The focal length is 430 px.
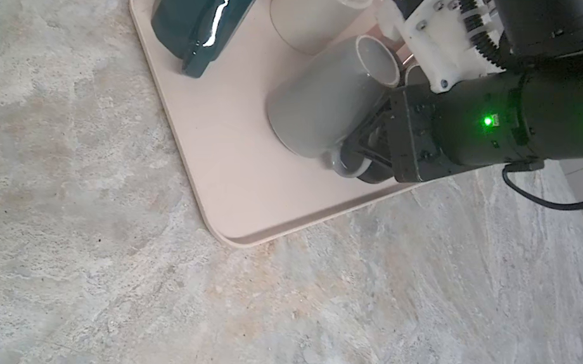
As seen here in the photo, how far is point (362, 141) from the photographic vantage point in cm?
41.7

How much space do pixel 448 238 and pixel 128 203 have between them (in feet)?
1.205

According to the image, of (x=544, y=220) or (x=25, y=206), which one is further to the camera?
(x=544, y=220)

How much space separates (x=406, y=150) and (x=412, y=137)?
0.036 ft

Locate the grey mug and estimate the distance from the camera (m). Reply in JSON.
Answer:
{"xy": [315, 107], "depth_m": 0.407}

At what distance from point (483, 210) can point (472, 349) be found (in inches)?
6.60

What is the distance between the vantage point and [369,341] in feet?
1.381

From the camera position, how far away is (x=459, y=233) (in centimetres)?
55.5

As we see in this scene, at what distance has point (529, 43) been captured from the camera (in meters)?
0.277

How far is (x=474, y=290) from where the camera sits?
1.749ft

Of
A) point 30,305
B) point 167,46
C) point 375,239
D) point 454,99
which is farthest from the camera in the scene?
point 375,239

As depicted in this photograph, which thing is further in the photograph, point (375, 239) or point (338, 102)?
point (375, 239)

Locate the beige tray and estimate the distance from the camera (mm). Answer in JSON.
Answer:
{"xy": [249, 187], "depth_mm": 398}

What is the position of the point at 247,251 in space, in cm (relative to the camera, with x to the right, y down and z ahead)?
(-4.2, 5.7, 37.6)

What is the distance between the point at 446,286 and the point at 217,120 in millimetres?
294

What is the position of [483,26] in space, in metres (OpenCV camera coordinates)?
(0.124, -0.101, 0.328)

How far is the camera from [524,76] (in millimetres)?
318

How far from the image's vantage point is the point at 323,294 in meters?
0.409

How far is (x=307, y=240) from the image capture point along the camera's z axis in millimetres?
419
